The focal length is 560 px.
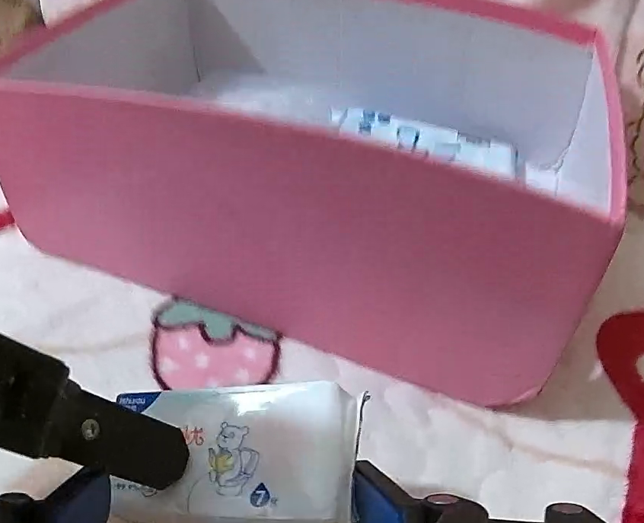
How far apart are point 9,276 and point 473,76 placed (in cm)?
30.0

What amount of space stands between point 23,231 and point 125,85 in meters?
0.12

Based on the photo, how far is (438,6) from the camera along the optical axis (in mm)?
319

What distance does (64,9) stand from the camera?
39.8cm

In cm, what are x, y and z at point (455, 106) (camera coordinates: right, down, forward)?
(8.9, -10.2, 35.8)

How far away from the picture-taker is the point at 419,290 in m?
0.20

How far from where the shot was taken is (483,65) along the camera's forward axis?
33.2cm

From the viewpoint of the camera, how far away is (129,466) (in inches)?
4.47

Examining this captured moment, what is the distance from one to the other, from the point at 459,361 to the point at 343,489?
0.332 feet

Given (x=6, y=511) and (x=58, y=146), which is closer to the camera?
(x=6, y=511)

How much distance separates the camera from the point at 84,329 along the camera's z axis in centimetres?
25.0

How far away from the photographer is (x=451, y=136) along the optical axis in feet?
1.15

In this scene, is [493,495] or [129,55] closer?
[493,495]

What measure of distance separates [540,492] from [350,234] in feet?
0.40

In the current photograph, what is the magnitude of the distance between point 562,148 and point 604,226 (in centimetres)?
21.5

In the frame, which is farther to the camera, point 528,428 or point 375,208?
point 528,428

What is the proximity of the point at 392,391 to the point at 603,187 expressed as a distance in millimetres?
120

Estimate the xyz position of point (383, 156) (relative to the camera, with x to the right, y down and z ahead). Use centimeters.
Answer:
(1.9, -3.2, 17.0)

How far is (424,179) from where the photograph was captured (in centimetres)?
16.9

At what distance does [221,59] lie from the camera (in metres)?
0.40

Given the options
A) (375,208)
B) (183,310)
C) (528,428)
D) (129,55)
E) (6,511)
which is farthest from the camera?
(129,55)

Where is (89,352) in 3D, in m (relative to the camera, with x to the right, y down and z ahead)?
(-0.105, 0.040, 0.240)

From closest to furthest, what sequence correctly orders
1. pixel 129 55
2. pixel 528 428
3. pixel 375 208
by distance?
pixel 375 208 < pixel 528 428 < pixel 129 55
